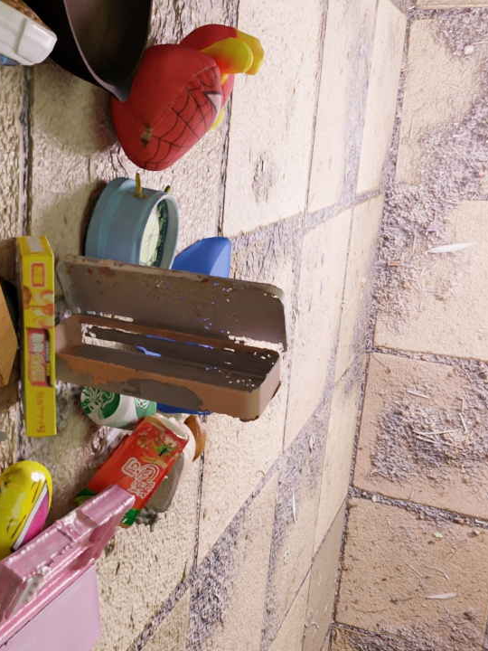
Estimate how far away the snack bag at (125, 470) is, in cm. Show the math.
Edges: (187, 432), (120, 524)
Physical size ≈ 12.1 cm
Size in the image = √((187 − 120)² + (524 − 432)²) = 114 px
Focal length ≈ 830 px
Distance from the camera = focal length × physical size / size in the image = 830 × 12.1 / 114 = 88.1 cm
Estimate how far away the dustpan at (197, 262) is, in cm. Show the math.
Edges: (204, 237), (185, 413)
Physical size ≈ 21.4 cm
Size in the image = √((204 − 185)² + (413 − 237)²) = 177 px
Distance from the camera = focal length × physical size / size in the image = 830 × 21.4 / 177 = 100.4 cm
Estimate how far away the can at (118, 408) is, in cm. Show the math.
Edges: (79, 395), (156, 411)
Physical size ≈ 8.2 cm
Size in the image = √((156 − 79)² + (411 − 395)²) = 79 px
Distance from the camera = focal length × physical size / size in the image = 830 × 8.2 / 79 = 86.2 cm
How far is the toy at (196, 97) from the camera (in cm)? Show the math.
Edges: (235, 28), (132, 162)
Physical size ≈ 16.9 cm
Size in the image = √((235 − 132)² + (162 − 28)²) = 169 px
Distance from the camera = focal length × physical size / size in the image = 830 × 16.9 / 169 = 83.0 cm
